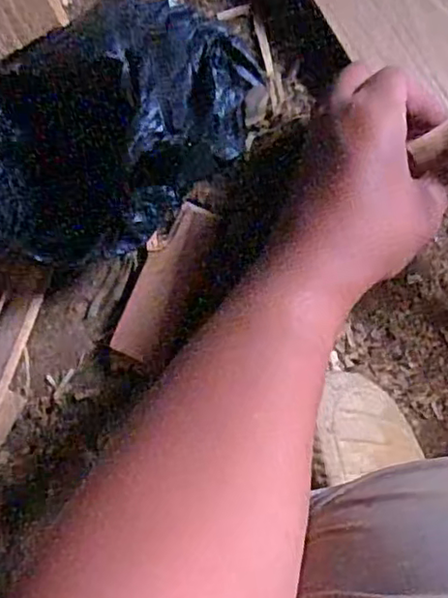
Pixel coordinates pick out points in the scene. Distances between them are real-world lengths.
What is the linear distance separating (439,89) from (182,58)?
16.0 centimetres

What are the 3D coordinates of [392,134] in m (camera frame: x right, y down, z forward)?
(0.087, -0.085, 0.326)

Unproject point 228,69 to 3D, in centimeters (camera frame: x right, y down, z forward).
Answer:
(0.3, -14.7, 40.6)

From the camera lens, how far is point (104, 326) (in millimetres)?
425

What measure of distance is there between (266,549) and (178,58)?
1.003 feet

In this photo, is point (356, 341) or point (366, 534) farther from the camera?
point (356, 341)

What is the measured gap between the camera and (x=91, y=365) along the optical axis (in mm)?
424

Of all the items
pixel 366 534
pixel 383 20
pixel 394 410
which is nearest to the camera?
pixel 366 534

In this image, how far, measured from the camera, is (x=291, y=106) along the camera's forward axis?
411 millimetres

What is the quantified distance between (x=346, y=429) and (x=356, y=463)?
1.7 cm

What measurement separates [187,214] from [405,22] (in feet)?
0.588

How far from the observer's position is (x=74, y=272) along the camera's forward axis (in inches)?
16.47

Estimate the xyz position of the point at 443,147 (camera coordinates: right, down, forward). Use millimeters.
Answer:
(131, -90, 374)

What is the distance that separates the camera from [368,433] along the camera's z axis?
0.321m

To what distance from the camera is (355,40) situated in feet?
1.290

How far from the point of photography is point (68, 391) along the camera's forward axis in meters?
0.423

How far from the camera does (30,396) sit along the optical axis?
1.372 ft

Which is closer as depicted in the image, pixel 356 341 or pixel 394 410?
pixel 394 410

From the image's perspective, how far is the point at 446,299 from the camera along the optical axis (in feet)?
1.277

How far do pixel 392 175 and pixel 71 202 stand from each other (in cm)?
20.6

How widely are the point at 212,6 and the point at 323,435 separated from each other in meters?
0.298

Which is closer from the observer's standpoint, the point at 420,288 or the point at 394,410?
the point at 394,410

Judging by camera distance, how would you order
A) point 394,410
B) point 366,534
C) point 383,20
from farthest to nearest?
point 383,20 > point 394,410 > point 366,534
